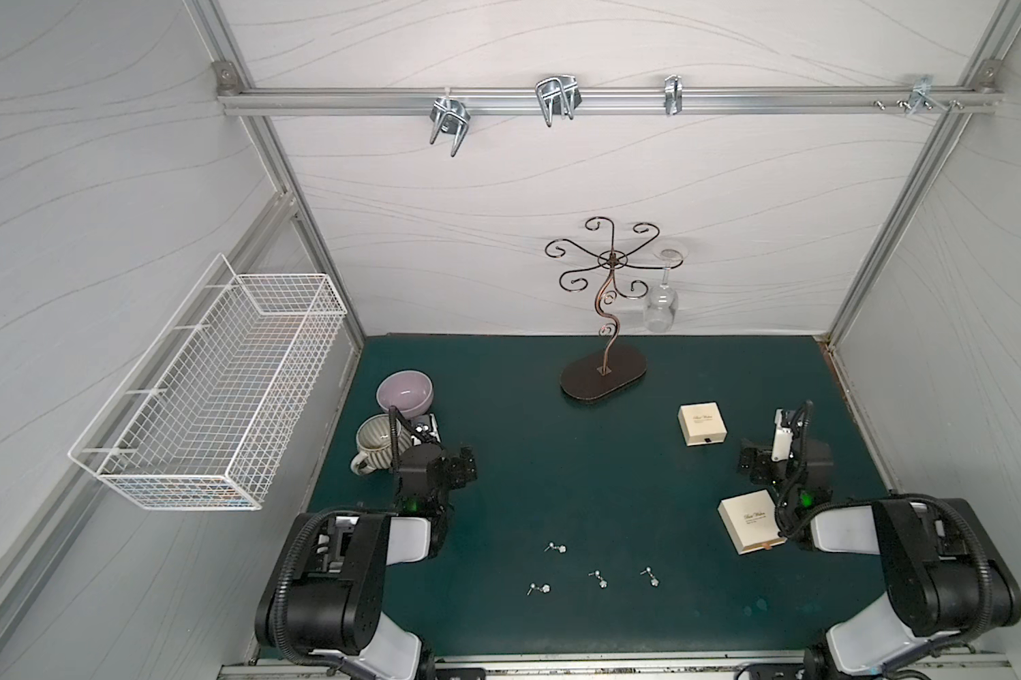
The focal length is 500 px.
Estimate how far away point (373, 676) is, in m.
0.57
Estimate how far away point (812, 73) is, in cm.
82.3
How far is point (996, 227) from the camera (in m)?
0.80
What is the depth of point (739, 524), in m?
0.90
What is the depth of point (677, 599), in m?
0.84
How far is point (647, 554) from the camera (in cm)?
89.8
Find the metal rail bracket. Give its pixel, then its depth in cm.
(922, 93), 78.7 cm
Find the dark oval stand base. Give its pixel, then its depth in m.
(591, 375), 1.143 m
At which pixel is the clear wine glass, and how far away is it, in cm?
(663, 302), 98.3 cm
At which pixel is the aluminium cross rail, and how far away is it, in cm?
(594, 99), 80.9 cm
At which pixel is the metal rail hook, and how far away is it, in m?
(673, 99), 0.802 m
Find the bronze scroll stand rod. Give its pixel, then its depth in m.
(616, 332), 1.076 m
